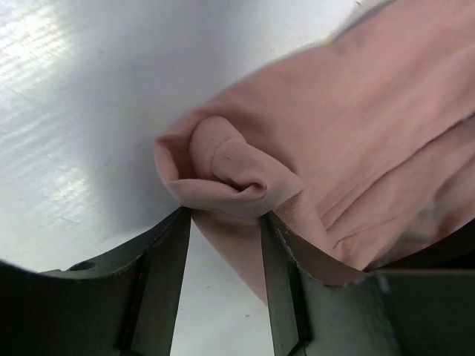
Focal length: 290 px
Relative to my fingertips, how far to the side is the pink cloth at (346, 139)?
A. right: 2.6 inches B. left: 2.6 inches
A.
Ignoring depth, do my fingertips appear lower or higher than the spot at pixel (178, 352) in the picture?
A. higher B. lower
A.
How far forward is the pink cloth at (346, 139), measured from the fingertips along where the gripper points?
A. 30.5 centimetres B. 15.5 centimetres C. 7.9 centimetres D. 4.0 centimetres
D.
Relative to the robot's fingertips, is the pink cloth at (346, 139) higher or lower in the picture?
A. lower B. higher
B.
